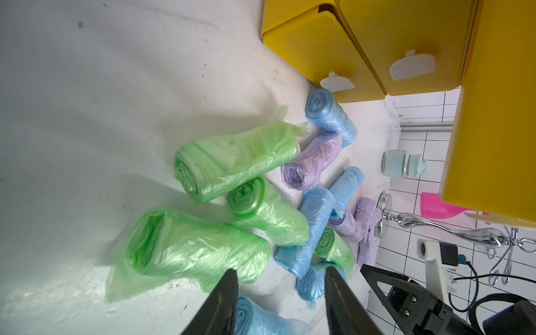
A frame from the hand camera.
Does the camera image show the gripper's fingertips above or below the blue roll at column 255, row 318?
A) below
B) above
B
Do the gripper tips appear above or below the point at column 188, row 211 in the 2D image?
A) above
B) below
B
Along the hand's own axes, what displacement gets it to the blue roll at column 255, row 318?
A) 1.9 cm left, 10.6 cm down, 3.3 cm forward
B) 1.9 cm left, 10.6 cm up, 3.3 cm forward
A
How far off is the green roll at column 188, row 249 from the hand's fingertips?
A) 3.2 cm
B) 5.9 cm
B
